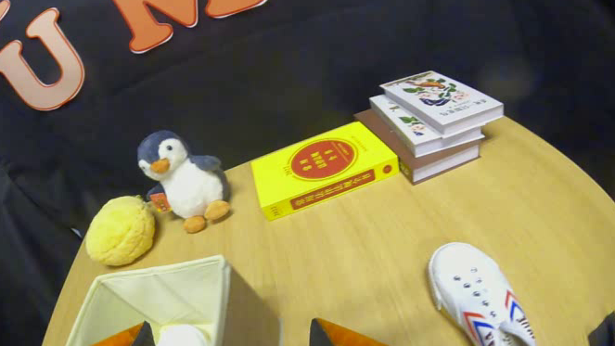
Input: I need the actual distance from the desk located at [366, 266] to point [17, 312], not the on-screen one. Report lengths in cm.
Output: 111.0
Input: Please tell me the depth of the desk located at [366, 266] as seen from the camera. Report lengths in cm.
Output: 40.0
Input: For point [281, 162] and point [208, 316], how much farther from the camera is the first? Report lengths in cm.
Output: 29.0
